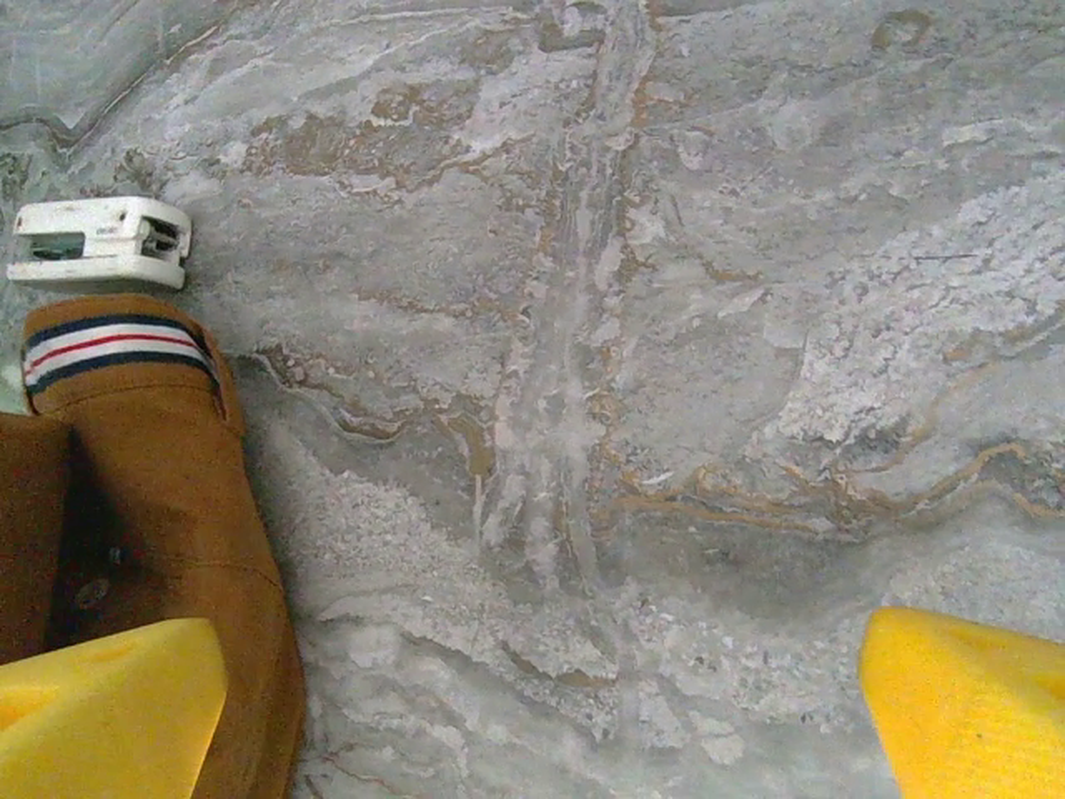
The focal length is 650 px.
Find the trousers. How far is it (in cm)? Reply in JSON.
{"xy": [168, 501], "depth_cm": 22.1}
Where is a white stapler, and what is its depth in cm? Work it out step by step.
Pixel: (99, 242)
Edge pixels: (98, 282), (101, 199)
Span in pixels = √((101 - 98)² + (282 - 199)²) = 83 px
Actual span ≈ 3.8 cm
Distance from the camera = focal length · actual span / span in pixels = 650 · 3.8 / 83 = 29.8 cm
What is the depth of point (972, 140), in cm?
17.1
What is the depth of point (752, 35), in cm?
19.8
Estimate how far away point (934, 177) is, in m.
0.174
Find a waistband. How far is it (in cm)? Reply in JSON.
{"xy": [108, 348], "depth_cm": 23.5}
